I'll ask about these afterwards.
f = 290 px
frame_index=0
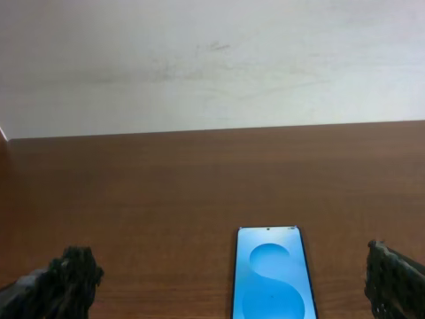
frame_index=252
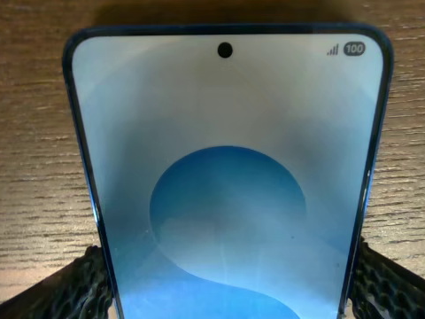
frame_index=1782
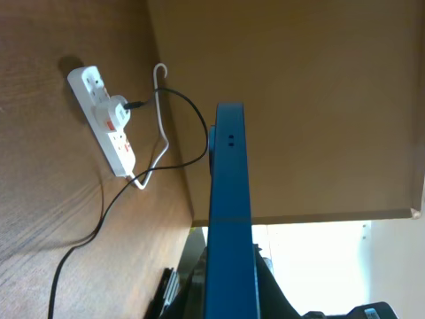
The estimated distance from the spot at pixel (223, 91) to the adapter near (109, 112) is 48 cm.
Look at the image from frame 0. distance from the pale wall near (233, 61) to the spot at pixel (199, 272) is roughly 40 cm
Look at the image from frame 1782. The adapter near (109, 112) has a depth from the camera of 48 cm.
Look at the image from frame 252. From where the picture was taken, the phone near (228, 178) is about 7 cm away.
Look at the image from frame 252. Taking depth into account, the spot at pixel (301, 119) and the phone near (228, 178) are 2 cm apart.
